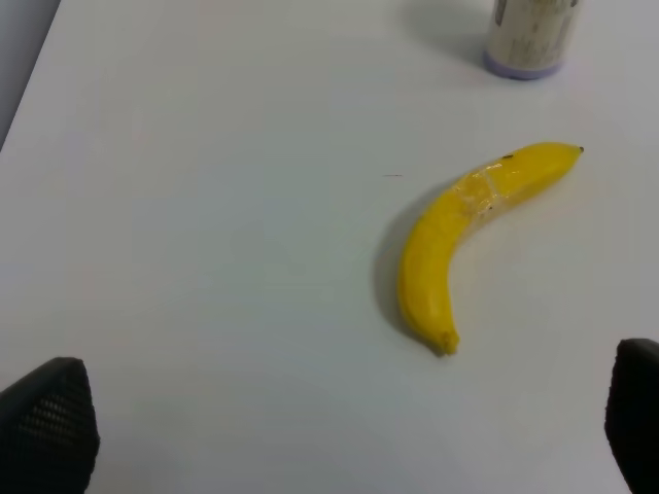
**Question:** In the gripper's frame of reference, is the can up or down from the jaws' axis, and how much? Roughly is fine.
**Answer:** Up: 28 mm.

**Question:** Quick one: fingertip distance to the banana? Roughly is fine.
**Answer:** 292 mm.

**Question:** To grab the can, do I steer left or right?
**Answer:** Right.

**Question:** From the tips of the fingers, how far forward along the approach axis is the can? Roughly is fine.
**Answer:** 380 mm.

